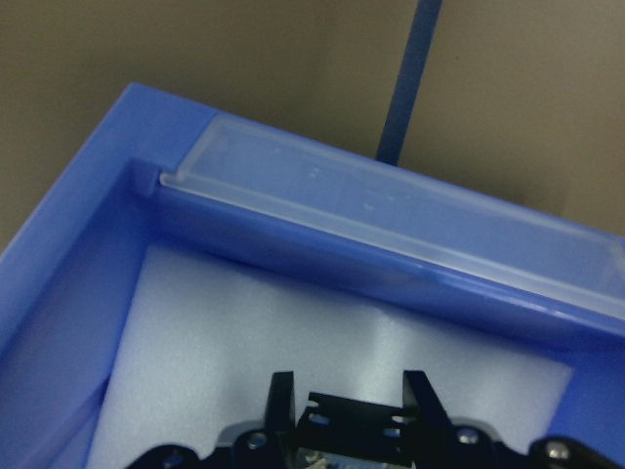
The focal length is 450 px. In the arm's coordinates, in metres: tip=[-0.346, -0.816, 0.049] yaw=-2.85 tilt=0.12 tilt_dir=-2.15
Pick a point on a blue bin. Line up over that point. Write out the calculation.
Blue bin: at (172, 170)
Spot straight below the gripper: (347, 398)
Error right in the image ~ -0.052 m
Error up in the image ~ 0.077 m
Image right, in the arm's axes = (cos(yaw), sin(yaw)) = (cos(-2.85), sin(-2.85)) = (-0.958, -0.287)
Image up, in the arm's axes = (-sin(yaw), cos(yaw)) = (0.287, -0.958)
Move = error right * image right + error up * image up = -0.052 * (-0.958, -0.287) + 0.077 * (0.287, -0.958) = (0.072, -0.059) m
New position = tip + move = (-0.346, -0.816) + (0.072, -0.059) = (-0.274, -0.875) m
Distance to move = sqrt(0.072**2 + (-0.059)**2) = 0.093 m
Already lined up (within 0.02 m)? 0.093 >= 0.02, so no
